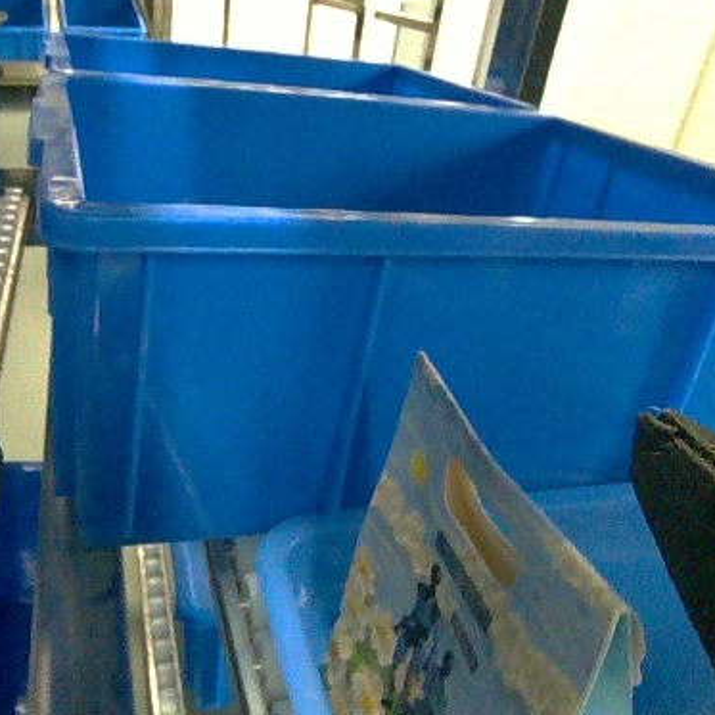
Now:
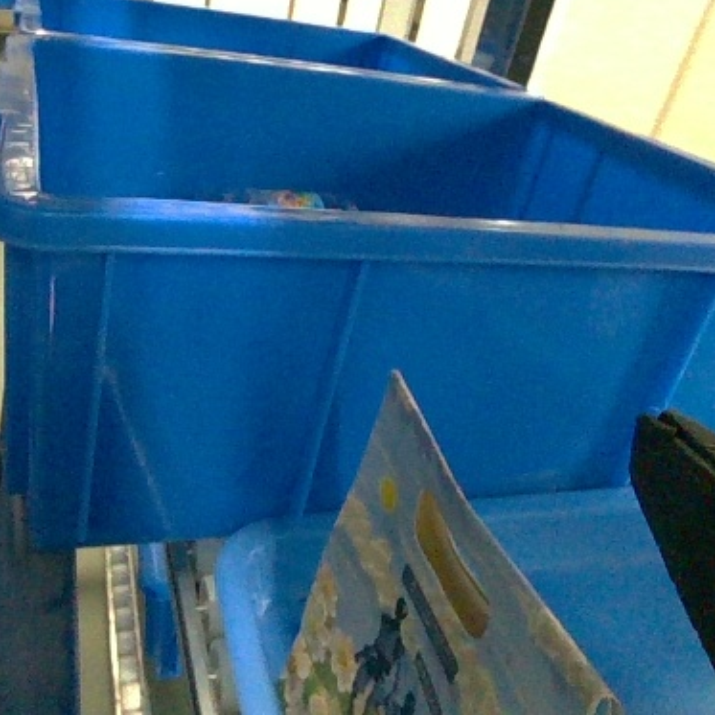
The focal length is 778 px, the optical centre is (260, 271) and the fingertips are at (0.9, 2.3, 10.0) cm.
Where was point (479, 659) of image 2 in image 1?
[511, 605]
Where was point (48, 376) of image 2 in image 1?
[95, 375]
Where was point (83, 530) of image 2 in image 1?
[129, 526]
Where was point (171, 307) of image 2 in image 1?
[209, 306]
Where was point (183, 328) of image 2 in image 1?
[219, 326]
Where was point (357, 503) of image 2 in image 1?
[390, 482]
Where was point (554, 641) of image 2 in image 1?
[576, 570]
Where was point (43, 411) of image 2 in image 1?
[89, 410]
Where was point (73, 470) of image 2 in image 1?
[120, 468]
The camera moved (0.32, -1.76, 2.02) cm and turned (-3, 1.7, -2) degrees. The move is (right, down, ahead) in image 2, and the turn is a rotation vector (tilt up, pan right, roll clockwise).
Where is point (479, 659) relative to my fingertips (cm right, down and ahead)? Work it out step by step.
Same point in image 1: (511, 605)
Lens distortion: small
Corrected for the turn = (511, 605) rotated by (3, -1.7, 2) degrees = (470, 563)
Disparity in y = 563 - 659 = -96 px
Pixels from centre = 563 - 271 = 292 px
Depth = (focal length · move down - pixels from centre · move ahead) / disparity = (778 · (-1.76) - 292 · 2.02) / (-96) = (-1369.28 - 589.84) / (-96) = -1959.12 / (-96) = 20.4 cm
Right of the camera = (x - centre x) · depth / focal length = (479 - 260) · 20.4 / 778 = 5.7 cm
Down from the camera = (y - centre y) · depth / focal length = (659 - 271) · 20.4 / 778 = 10.2 cm
Offset = (right, down, depth) - fingertips = (5.7, 10.2, 20.4) - (0.9, 2.3, 10.0) = (4.8, 7.9, 10.4) cm
Would the fingertips close on that exact spot? no
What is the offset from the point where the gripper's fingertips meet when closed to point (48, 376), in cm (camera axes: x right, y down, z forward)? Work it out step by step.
Same point in image 1: (95, 375)
Lens distortion: small
Corrected for the turn = (95, 375) rotated by (3, -1.7, 2) degrees = (69, 328)
Disparity in y = 328 - 376 = -48 px
Pixels from centre = 328 - 271 = 57 px
Depth = (focal length · move down - pixels from centre · move ahead) / disparity = (778 · (-1.76) - 57 · 2.02) / (-48) = (-1369.28 - 115.14) / (-48) = -1484.42 / (-48) = 30.9 cm
Right of the camera = (x - centre x) · depth / focal length = (48 - 260) · 30.9 / 778 = -8.4 cm
Down from the camera = (y - centre y) · depth / focal length = (376 - 271) · 30.9 / 778 = 4.2 cm
Offset = (right, down, depth) - fingertips = (-8.4, 4.2, 30.9) - (0.9, 2.3, 10.0) = (-9.3, 1.9, 20.9) cm
Would the fingertips close on that exact spot? no
